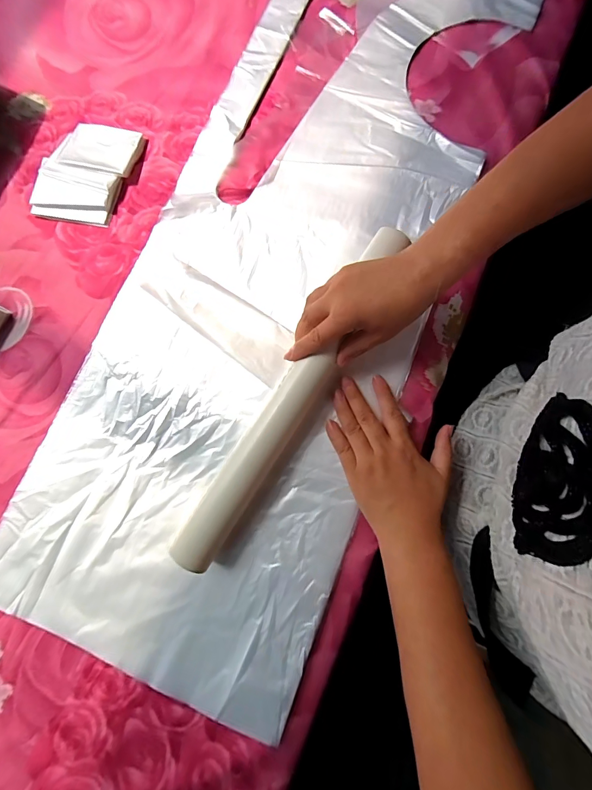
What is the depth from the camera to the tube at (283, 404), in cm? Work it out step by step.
Opposite edges: (405, 235), (183, 569)
Physical size across the line of sight ≈ 37.7 cm
Apparent size = sqrt((405 - 183)^2 + (569 - 235)^2) = 401 px
Focal length ≈ 360 px
Depth = focal length * physical size / apparent size = 360 * 37.7 / 401 = 33.8 cm
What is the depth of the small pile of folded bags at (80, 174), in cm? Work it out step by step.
Opposite edges: (107, 125), (60, 221)
Physical size across the line of sight ≈ 12.1 cm
Apparent size = sqrt((107 - 60)^2 + (221 - 125)^2) = 107 px
Depth = focal length * physical size / apparent size = 360 * 12.1 / 107 = 40.7 cm
